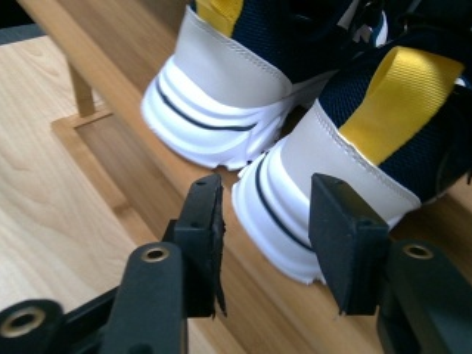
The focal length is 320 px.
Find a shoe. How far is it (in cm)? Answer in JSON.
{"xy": [401, 124], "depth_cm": 13.4}
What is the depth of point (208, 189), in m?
0.093
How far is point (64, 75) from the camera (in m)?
0.458
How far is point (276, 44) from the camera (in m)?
0.154
